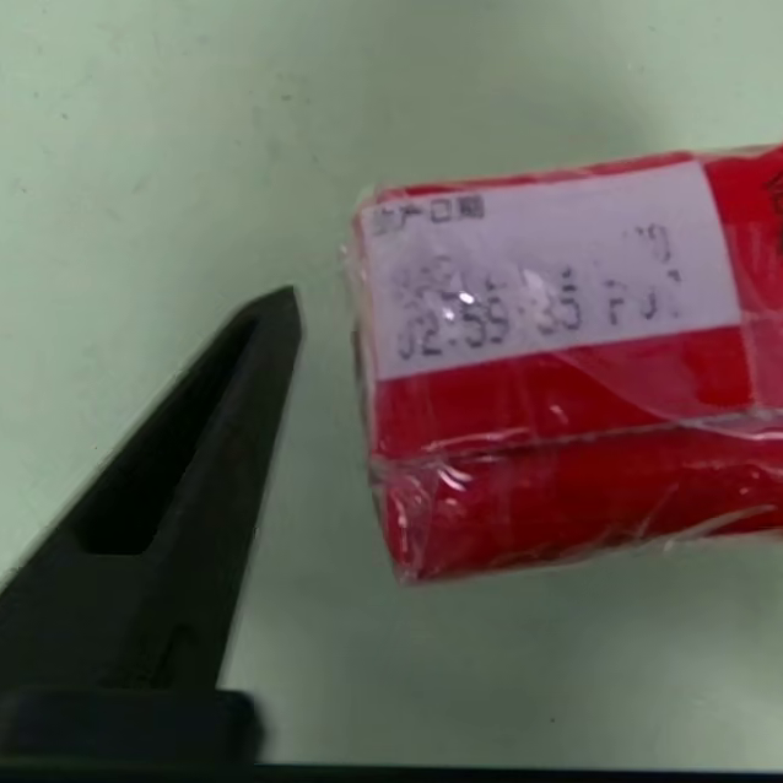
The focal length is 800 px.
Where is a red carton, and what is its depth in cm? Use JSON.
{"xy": [686, 355], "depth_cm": 5.3}
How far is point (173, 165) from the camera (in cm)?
14.9
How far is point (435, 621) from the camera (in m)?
0.140
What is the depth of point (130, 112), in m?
0.150
